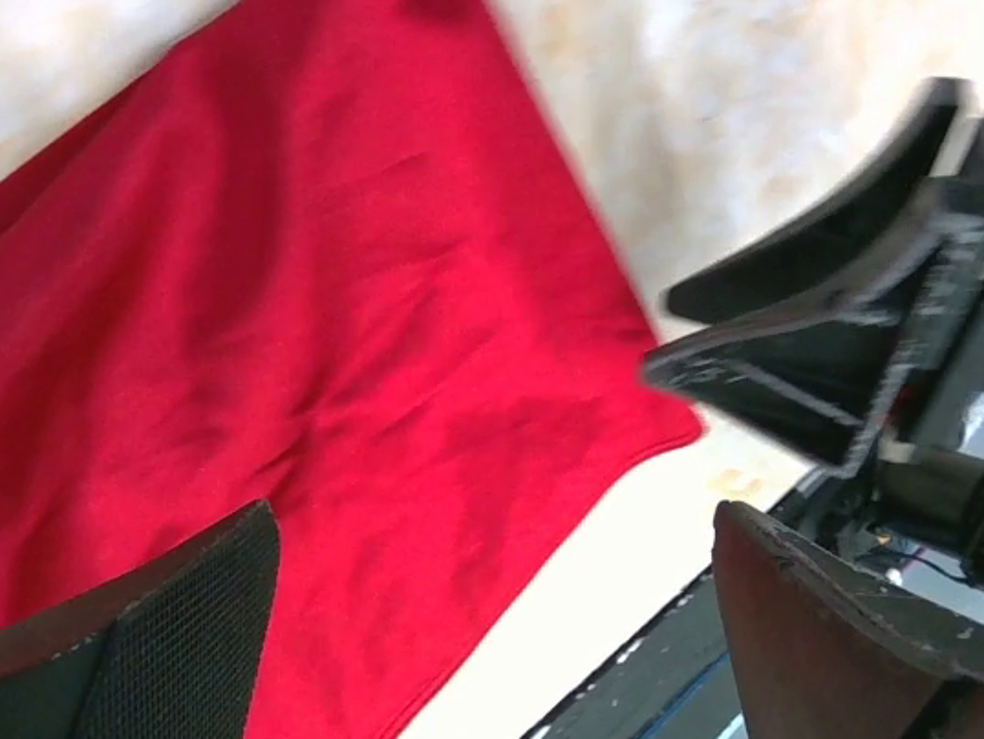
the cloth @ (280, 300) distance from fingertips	12.2 cm
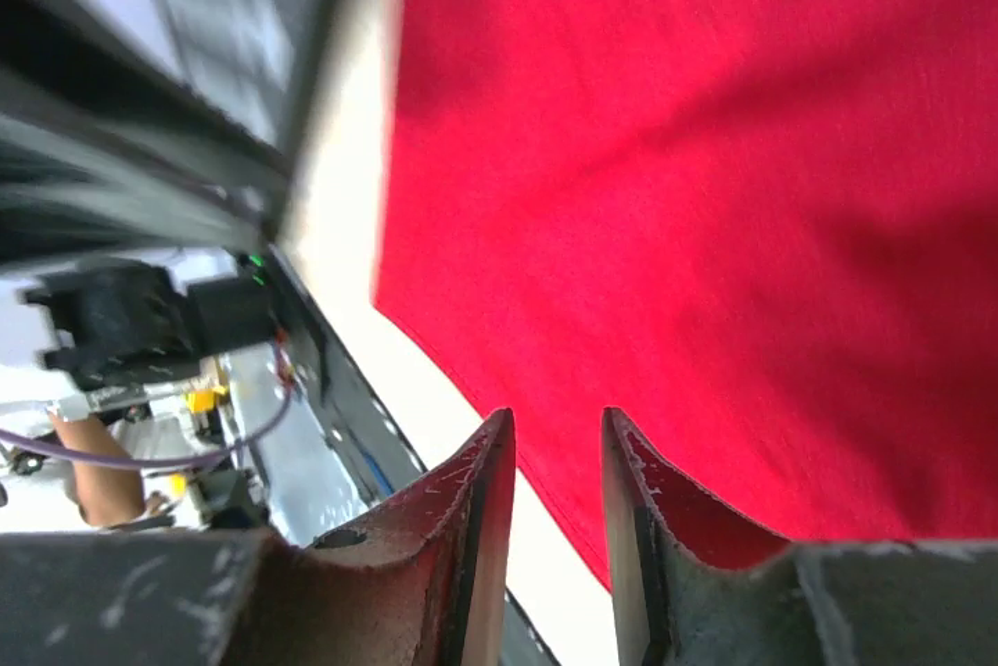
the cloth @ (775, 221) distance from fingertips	6.9 cm
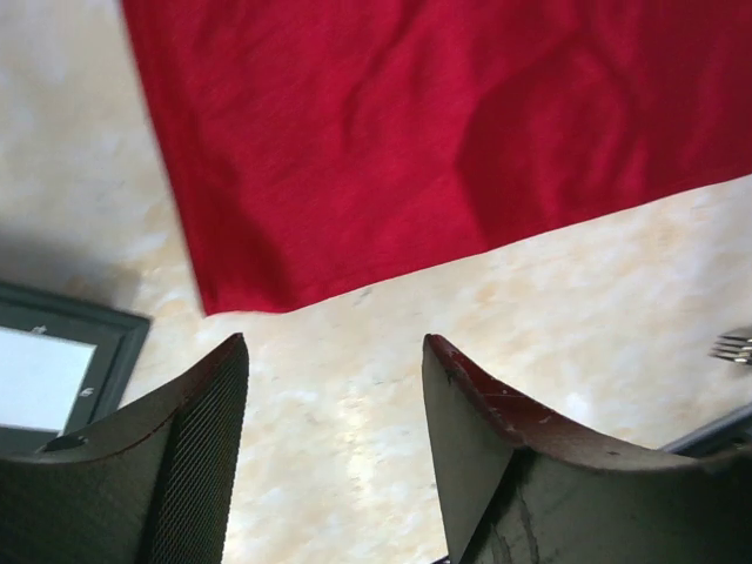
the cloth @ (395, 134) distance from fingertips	10.2 cm
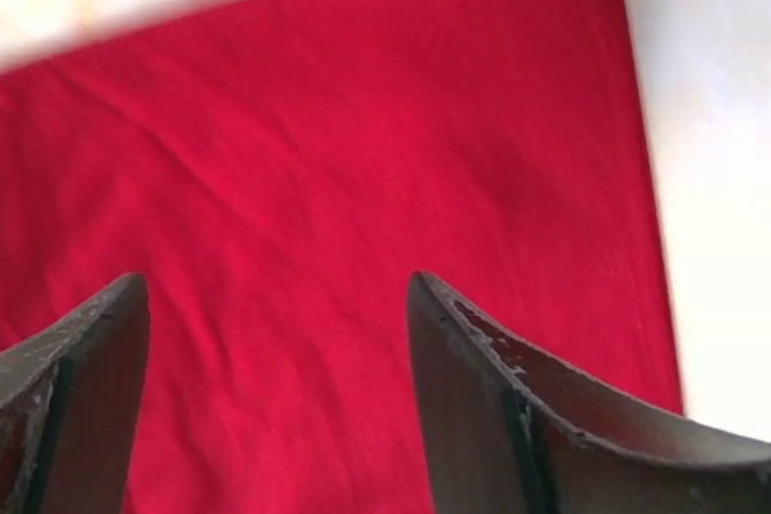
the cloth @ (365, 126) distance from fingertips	10.2 cm
